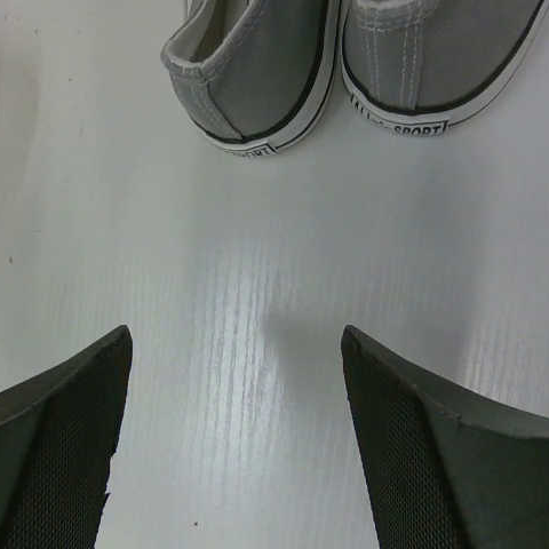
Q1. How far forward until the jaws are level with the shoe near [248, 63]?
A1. Around 2.6 in to go.

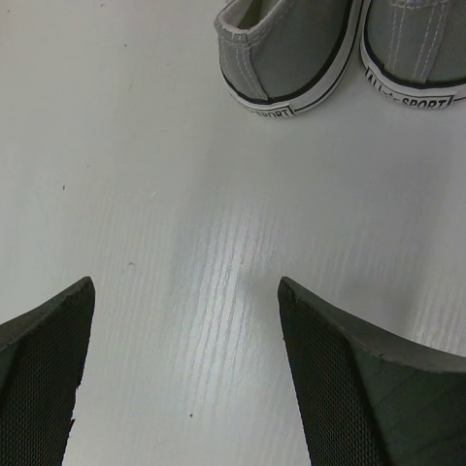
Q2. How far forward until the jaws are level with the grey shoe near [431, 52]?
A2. Around 2.3 in to go.

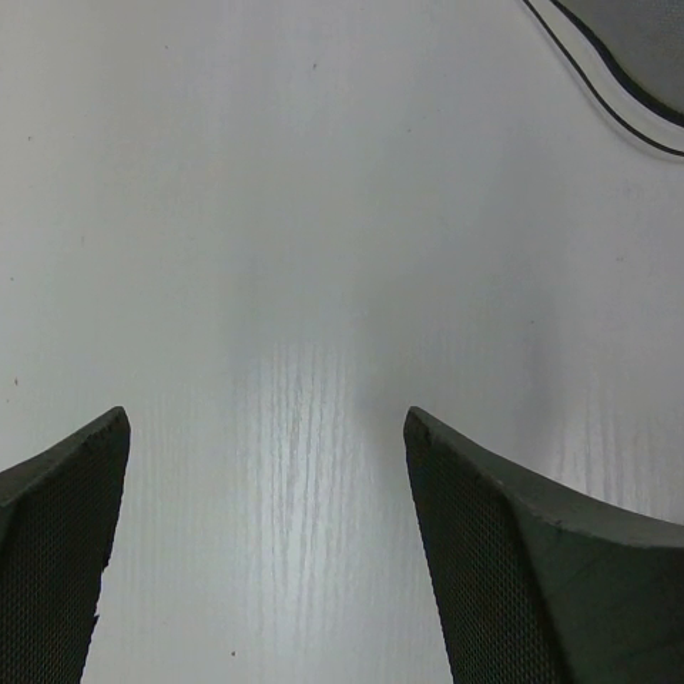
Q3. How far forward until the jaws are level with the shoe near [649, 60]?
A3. Around 3.5 in to go.

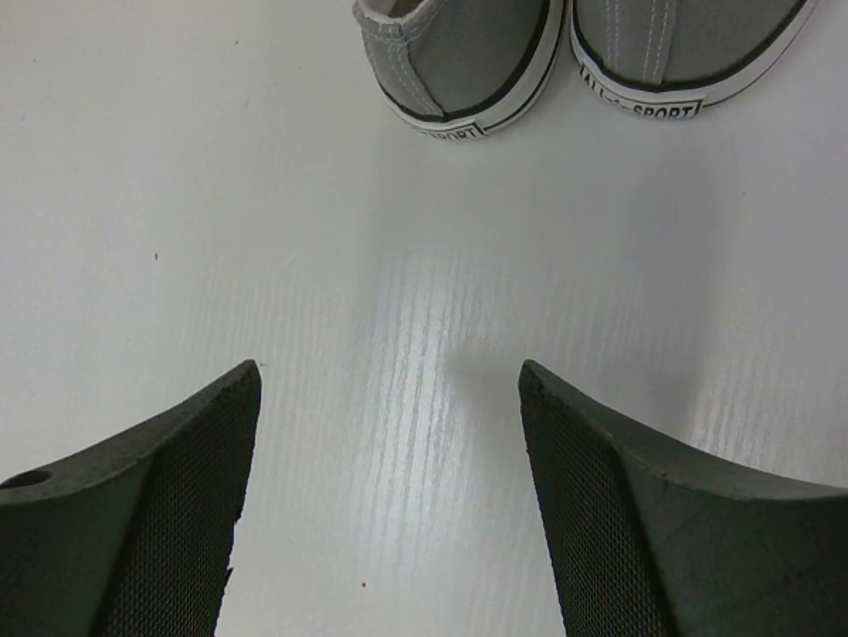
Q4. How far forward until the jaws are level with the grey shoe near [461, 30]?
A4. Around 2.9 in to go.

